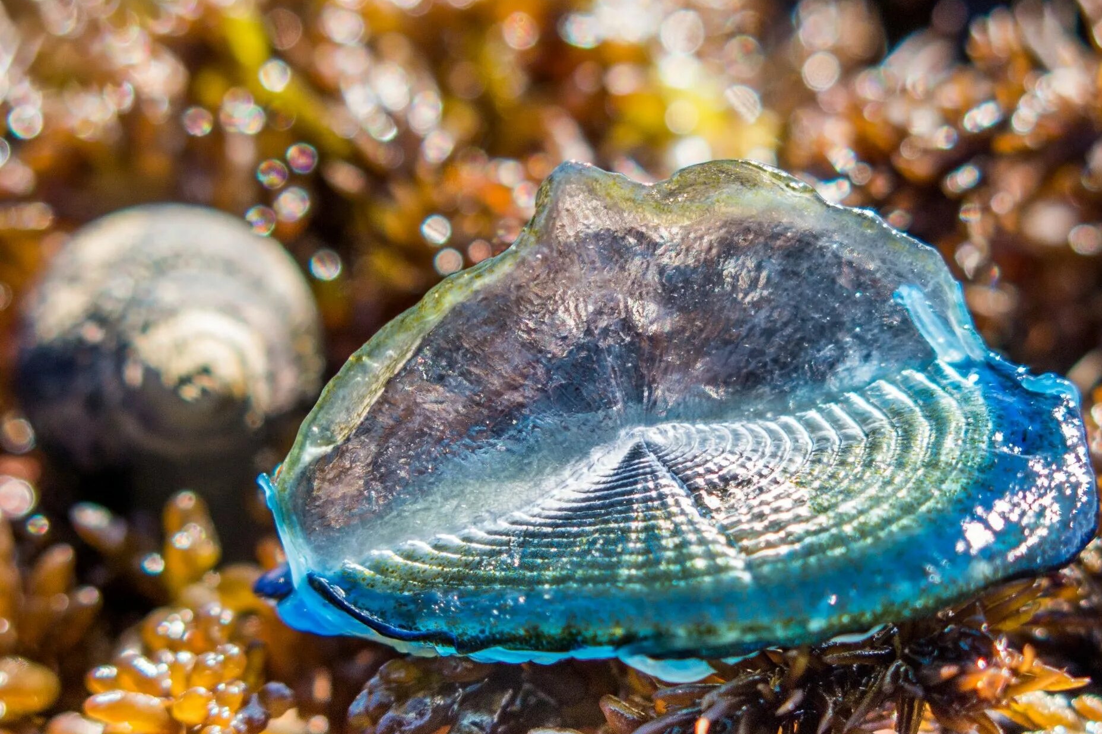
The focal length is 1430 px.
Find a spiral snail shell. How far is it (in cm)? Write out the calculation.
Pixel: (165, 339)
Edge pixels: (17, 381), (312, 299)
Span in the image = sqrt((312 - 17)^2 + (381 - 299)^2) = 306 px
Physical span: about 1.5 cm
Depth = focal length * physical span / span in the image = 1430 * 1.5 / 306 = 7.0 cm
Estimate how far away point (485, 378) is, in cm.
5.4
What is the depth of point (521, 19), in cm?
9.1
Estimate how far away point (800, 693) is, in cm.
5.2
